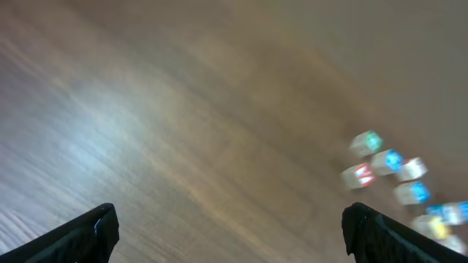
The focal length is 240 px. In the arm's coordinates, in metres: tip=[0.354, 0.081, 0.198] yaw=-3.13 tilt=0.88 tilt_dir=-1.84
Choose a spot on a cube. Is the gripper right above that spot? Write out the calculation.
Cube: at (358, 175)
Spot straight below the gripper: (176, 221)
Gap right in the image ≈ 0.273 m
Gap up in the image ≈ 0.072 m
Image right, in the arm's axes = (cos(yaw), sin(yaw)) = (cos(-3.13), sin(-3.13)) = (-1.000, -0.012)
Image up, in the arm's axes = (-sin(yaw), cos(yaw)) = (0.012, -1.000)
Move = gap right · image right + gap up · image up = 0.273 · (-1.000, -0.012) + 0.072 · (0.012, -1.000) = (-0.272, -0.075) m
New position = tip + move = (0.354, 0.081) + (-0.272, -0.075) = (0.082, 0.006) m
Distance to move = √((-0.272)² + (-0.075)²) = 0.282 m
Lined up (within 0.02 m)? 0.282 ≥ 0.02, so no
